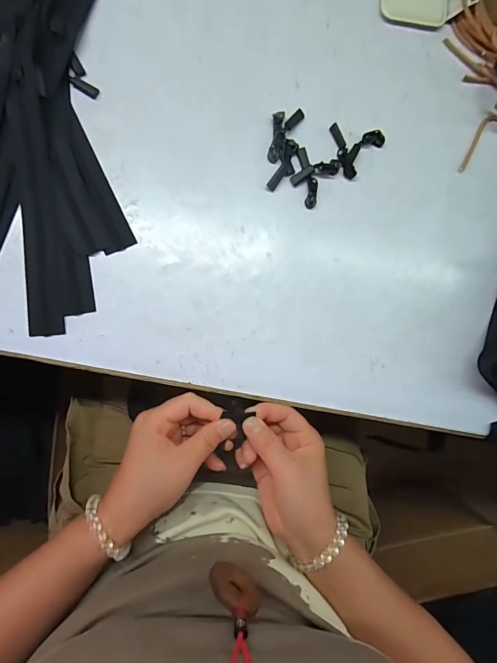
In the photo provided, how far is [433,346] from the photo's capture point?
1.134 feet

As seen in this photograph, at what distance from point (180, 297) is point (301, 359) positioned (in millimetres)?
128

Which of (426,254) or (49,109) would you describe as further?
(426,254)

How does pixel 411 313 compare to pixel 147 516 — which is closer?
pixel 147 516

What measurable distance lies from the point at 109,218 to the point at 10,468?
0.759 metres

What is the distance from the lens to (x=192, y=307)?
0.321 m

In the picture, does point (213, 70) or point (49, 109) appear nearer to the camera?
point (49, 109)

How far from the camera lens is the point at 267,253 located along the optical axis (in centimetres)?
33.0

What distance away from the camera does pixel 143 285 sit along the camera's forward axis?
31.8 centimetres

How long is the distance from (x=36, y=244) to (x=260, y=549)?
0.330 meters

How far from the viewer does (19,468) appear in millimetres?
802

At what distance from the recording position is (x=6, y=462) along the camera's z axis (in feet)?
2.576

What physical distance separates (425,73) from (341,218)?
17.5cm

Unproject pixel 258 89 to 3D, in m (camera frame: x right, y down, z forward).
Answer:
(0.010, -0.234, 0.335)

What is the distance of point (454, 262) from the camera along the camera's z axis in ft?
1.145

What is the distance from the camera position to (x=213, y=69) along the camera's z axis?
33.3 centimetres

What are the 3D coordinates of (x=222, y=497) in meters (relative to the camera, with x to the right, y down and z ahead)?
(-0.026, 0.165, 0.344)

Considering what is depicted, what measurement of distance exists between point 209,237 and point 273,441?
194 millimetres

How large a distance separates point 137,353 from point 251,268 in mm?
132

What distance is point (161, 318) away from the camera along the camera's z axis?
31.8 cm

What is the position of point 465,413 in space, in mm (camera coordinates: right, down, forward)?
(220, 83, 351)
